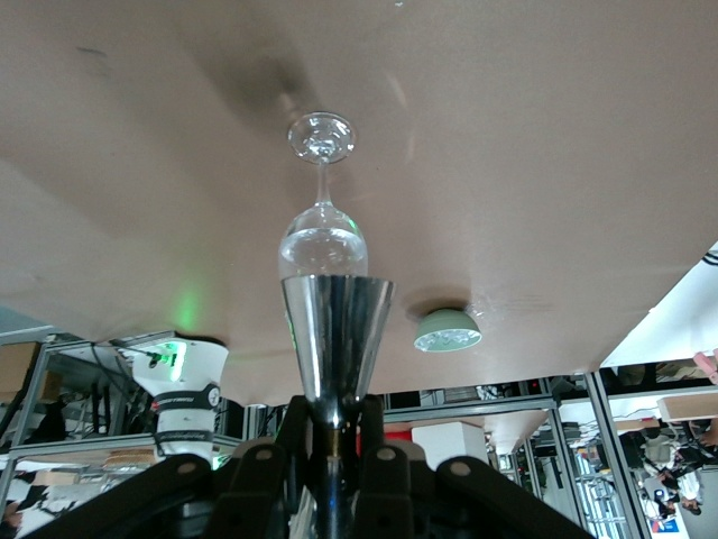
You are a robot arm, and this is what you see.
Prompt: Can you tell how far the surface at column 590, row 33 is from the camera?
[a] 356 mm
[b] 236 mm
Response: a

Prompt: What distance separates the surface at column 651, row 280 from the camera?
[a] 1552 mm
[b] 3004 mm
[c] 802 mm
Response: c

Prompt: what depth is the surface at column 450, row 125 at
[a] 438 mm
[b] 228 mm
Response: a

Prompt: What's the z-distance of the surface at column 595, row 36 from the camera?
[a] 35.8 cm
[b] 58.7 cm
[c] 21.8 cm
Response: a

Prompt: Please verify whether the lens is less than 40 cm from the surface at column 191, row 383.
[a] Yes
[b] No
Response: b

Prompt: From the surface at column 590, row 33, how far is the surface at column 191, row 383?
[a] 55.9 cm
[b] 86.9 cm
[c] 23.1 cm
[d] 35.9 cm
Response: b

